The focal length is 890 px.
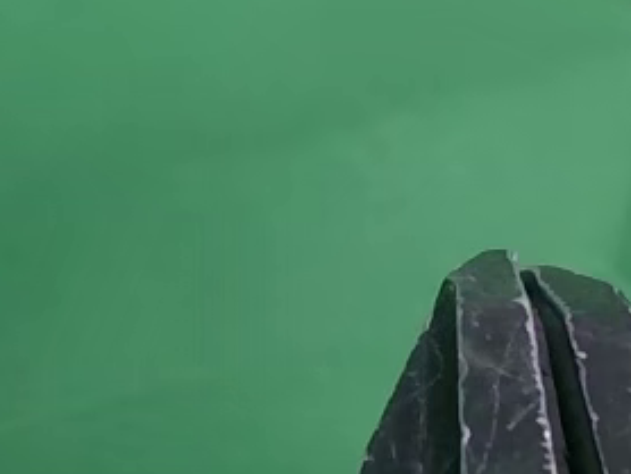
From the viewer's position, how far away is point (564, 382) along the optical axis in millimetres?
69

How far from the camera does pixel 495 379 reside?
0.223 ft

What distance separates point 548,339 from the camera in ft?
0.246

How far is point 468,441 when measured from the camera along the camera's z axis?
63mm
